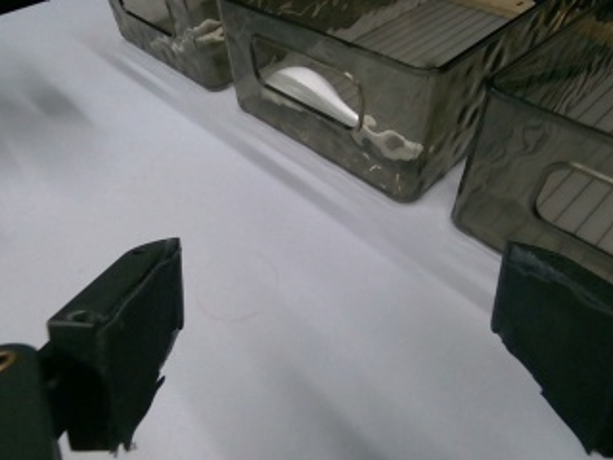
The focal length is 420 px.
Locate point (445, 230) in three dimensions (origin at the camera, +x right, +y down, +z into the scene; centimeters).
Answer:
(6.9, 0.1, 20.9)

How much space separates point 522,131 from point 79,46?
1.274 feet

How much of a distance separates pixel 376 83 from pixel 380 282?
0.293 ft

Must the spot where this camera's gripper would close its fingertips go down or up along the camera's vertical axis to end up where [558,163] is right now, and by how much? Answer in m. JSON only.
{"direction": "up", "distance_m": 0.030}

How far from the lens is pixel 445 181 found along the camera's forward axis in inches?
9.13

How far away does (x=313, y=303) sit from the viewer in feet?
0.612

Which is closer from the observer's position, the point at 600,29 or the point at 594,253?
the point at 594,253

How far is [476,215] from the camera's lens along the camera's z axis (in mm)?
195

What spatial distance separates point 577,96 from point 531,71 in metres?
0.110

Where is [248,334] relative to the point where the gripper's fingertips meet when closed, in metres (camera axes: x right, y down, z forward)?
(-0.031, 0.038, 0.066)

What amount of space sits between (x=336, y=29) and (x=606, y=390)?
0.334 m

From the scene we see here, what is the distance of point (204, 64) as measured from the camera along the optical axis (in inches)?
11.65

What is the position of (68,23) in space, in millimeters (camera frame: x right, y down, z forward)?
(-242, -209, 414)

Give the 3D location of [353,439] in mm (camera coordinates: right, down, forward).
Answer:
(17, 75, 149)

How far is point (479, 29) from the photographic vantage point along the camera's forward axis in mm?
348

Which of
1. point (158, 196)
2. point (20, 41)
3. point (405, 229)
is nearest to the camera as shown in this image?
point (405, 229)

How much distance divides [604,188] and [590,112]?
2.87 inches

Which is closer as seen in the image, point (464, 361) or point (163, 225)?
point (464, 361)

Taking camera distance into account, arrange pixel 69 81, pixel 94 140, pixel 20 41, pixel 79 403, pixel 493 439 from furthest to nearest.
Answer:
pixel 20 41 > pixel 69 81 > pixel 94 140 > pixel 493 439 > pixel 79 403

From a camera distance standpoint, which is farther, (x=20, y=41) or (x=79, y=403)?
(x=20, y=41)

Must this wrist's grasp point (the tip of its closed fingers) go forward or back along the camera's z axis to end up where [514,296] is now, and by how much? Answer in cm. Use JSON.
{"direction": "back", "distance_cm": 2.2}

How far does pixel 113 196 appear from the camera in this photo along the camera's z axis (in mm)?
241

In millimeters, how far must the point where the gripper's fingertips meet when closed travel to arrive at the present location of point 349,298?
80

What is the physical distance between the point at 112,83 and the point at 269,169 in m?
0.176

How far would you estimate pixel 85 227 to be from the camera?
226 mm

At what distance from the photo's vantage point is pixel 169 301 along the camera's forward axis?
0.280ft

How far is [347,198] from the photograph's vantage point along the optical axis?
0.228 metres
